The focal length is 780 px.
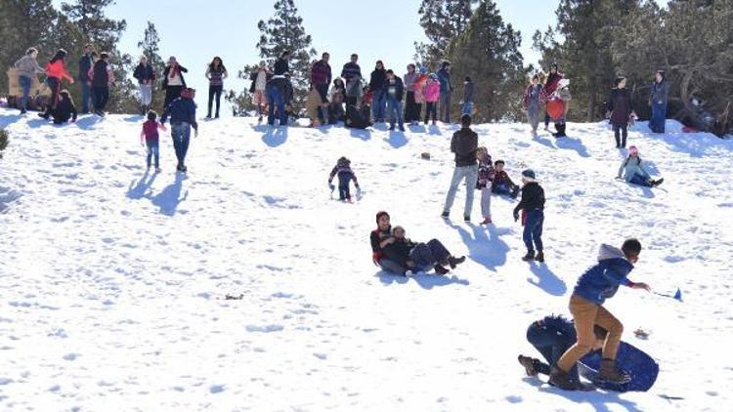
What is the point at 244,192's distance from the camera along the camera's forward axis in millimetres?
17125

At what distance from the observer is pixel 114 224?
14.3 meters

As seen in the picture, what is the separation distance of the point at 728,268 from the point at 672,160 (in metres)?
8.74

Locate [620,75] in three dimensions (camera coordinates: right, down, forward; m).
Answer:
(10.35, -5.33, 31.75)

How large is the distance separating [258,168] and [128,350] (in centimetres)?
1033

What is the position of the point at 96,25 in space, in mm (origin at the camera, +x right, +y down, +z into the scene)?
(-15903, -10612, 45781)

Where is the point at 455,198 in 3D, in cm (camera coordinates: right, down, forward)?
(202, -17, 1761)

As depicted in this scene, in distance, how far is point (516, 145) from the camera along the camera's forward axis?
74.9 feet

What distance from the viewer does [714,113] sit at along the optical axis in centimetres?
3212

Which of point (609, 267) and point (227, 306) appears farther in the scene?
point (227, 306)

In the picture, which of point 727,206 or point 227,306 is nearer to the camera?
point 227,306

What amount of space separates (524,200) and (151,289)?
21.2 ft

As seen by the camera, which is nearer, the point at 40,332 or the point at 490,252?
the point at 40,332

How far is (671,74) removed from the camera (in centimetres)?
3031

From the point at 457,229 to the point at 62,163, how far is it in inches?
356

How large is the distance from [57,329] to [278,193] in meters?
8.07

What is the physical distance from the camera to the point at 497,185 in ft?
59.9

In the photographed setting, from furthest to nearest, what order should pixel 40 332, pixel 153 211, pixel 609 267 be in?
1. pixel 153 211
2. pixel 40 332
3. pixel 609 267

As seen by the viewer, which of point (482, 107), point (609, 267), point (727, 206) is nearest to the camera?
point (609, 267)

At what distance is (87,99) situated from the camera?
2278cm

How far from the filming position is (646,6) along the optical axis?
30562 millimetres

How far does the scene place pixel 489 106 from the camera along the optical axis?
40.8 m

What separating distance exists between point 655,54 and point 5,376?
86.2 feet
